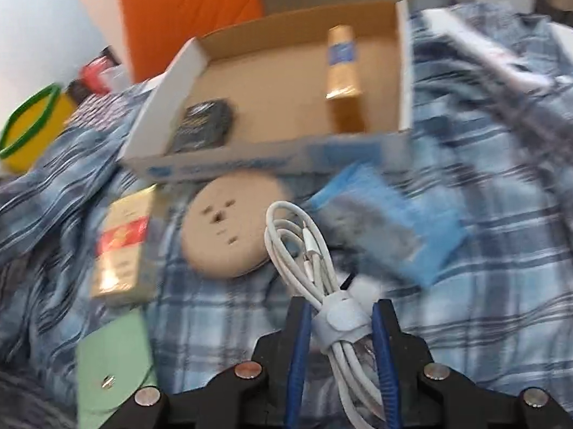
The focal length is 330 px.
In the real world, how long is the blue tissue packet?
~8.3 cm
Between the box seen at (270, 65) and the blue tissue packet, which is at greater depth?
The box
